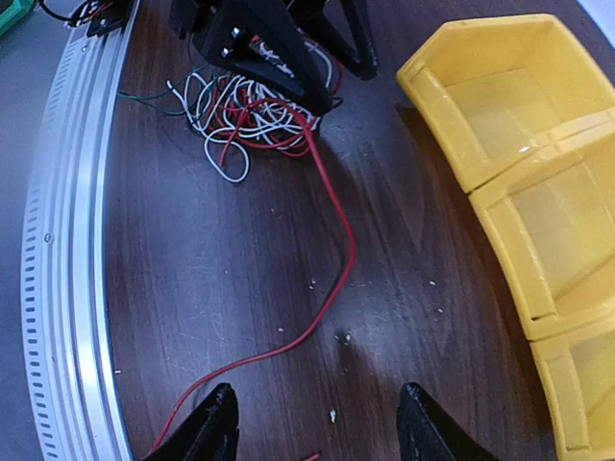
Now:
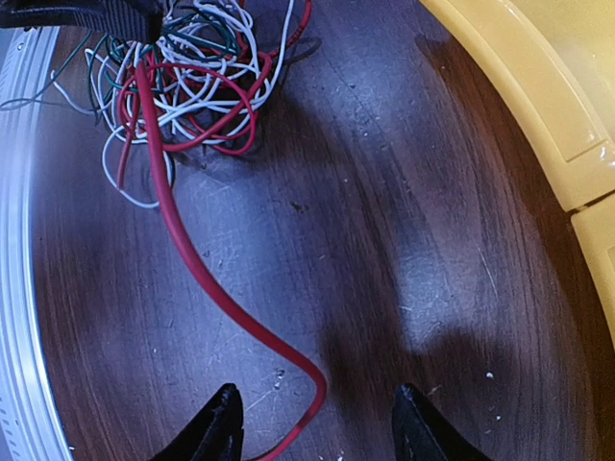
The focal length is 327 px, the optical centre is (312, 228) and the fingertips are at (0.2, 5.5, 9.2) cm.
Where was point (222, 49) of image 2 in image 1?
[292, 95]
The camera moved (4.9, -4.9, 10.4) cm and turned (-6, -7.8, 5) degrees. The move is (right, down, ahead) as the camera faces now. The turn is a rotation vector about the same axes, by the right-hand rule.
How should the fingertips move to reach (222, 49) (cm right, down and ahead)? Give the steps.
Same point in image 1: (292, 95)
Lens distortion: too large to triangulate
Depth ~ 13.7 cm
Right of the camera ~ -4.3 cm
Down from the camera ~ -8.6 cm
From the fingertips = (right, down, depth) - fingertips = (-4.3, -8.6, 13.7) - (0.2, 5.5, 9.2) = (-4.5, -14.1, 4.5) cm
Between the fingers? no
